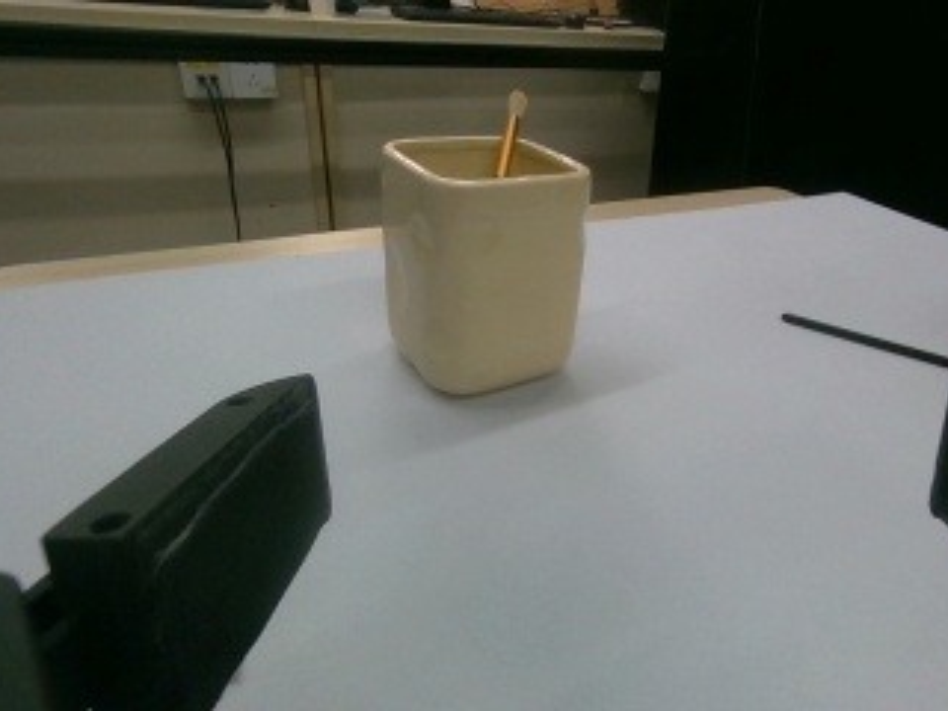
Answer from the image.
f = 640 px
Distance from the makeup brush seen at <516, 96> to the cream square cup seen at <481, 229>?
Roughly 0.106 m.
